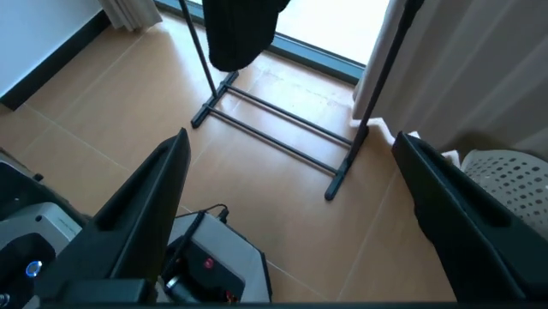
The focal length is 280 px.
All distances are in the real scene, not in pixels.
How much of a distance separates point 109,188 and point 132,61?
757 mm

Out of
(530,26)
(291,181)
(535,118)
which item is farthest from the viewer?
(291,181)

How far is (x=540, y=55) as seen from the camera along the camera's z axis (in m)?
0.669

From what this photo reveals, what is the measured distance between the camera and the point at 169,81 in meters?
1.488

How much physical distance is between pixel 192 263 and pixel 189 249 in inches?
1.79

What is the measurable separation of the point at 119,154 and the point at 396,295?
1.340 m

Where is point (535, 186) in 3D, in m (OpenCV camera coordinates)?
(0.897, 0.111, 0.924)

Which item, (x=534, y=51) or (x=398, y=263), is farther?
(x=398, y=263)

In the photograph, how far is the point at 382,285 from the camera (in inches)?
40.90

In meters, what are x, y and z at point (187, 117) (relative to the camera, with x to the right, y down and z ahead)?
(-0.418, -0.183, 1.385)

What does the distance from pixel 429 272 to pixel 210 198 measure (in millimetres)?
923

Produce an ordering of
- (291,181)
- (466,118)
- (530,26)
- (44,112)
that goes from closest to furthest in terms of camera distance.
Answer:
(530,26), (466,118), (291,181), (44,112)

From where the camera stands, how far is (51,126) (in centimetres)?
141.9

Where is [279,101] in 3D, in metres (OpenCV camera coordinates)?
(0.041, -0.259, 1.377)

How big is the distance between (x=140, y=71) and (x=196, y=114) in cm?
48.0

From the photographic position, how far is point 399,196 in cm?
116.4

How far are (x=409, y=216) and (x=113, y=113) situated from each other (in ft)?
4.906

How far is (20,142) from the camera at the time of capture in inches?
54.73

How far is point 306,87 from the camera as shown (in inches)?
55.24

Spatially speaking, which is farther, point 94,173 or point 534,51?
point 94,173

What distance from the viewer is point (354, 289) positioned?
103.9cm

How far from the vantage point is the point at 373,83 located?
1.064 m

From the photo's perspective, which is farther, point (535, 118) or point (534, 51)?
point (535, 118)
